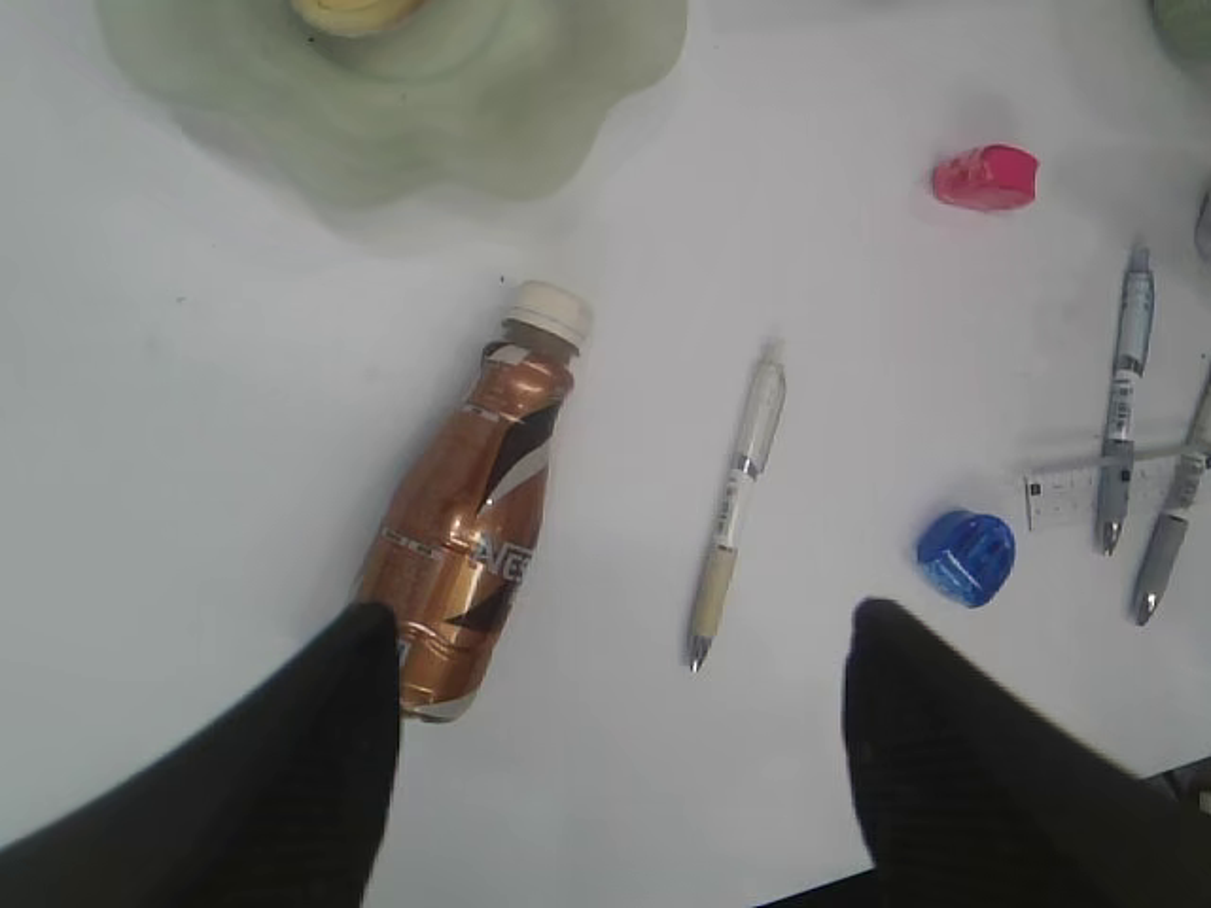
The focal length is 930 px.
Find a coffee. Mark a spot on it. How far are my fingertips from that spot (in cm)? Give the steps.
Where the fingertips would meet: at (624, 668), depth ≈ 12.0 cm
Coffee: at (475, 540), depth ≈ 32.9 cm
Ahead = object depth - fingertip depth = 32.9 - 12.0 = 20.9 cm
Right of the fingertips ≈ -4.9 cm
Down from the fingertips ≈ 1.0 cm
Straight-line distance = √(ahead² + right² + down²) = √(20.9² + (-4.9)² + 1.0²) = 21.5 cm
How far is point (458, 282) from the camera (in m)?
0.38
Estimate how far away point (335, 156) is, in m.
0.37
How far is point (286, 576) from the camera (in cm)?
36.8
